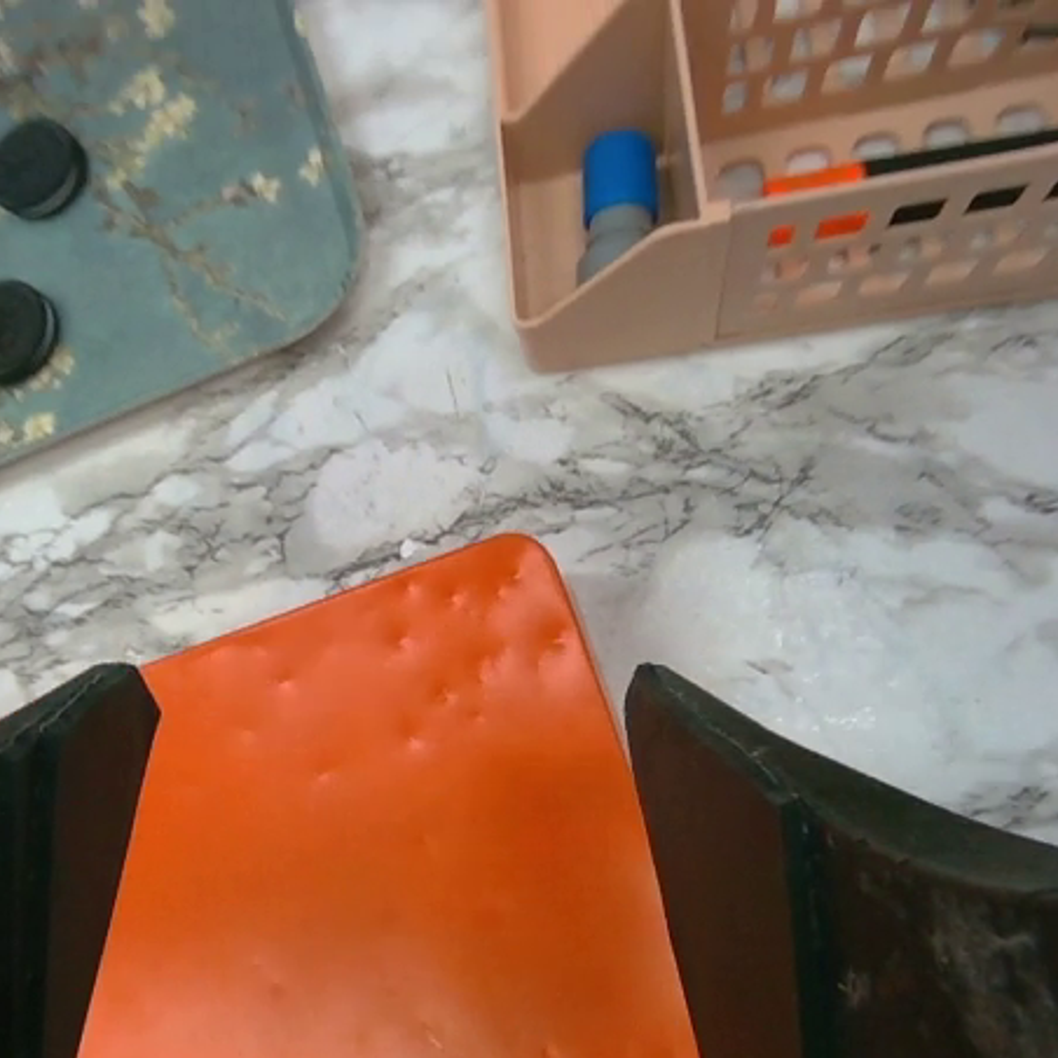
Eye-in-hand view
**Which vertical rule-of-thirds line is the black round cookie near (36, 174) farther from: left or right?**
right

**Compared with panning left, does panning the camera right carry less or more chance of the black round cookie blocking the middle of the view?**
less

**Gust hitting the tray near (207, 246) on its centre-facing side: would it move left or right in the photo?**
left

